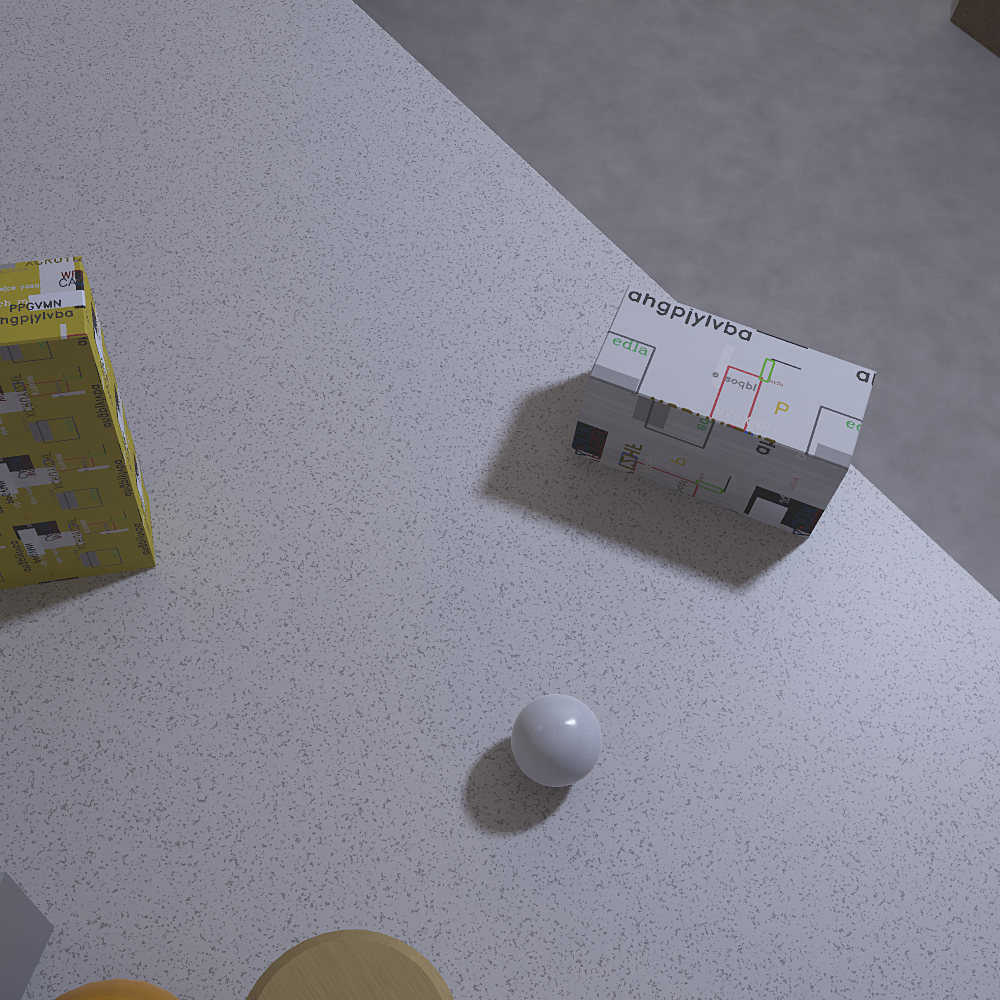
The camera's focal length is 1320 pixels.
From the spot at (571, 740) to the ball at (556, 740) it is 0.6 cm.
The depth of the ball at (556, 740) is 55.5 cm.
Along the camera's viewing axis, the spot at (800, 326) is 192.8 cm out.
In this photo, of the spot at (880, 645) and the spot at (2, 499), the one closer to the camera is the spot at (2, 499).
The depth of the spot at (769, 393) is 62.3 cm.
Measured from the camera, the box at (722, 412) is 61.5 cm away.
